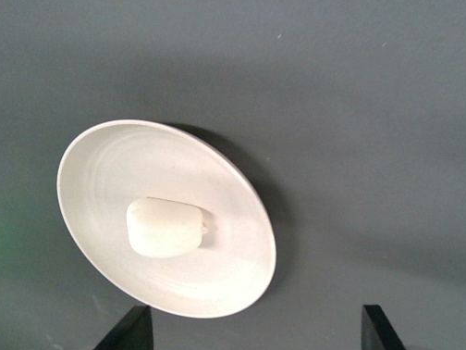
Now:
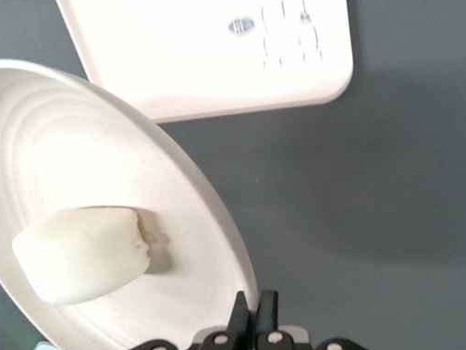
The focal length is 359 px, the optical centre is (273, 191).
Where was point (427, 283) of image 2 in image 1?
out of view
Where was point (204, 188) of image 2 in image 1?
moved
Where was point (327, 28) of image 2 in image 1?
out of view
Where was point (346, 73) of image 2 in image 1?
out of view
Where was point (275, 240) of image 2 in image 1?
[233, 102]
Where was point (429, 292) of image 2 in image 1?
out of view
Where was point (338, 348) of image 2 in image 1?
on the gripper
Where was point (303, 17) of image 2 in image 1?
out of view
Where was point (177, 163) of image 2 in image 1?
moved
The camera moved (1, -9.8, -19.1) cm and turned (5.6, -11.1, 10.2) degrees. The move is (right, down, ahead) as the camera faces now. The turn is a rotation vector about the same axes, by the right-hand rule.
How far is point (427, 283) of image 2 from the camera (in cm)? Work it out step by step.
In image 1: out of view, so can't triangulate
Depth by eye ≈ 41.0 cm
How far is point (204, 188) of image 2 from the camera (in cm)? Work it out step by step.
In image 1: it moved, so can't triangulate
Depth by eye ≈ 13.9 cm
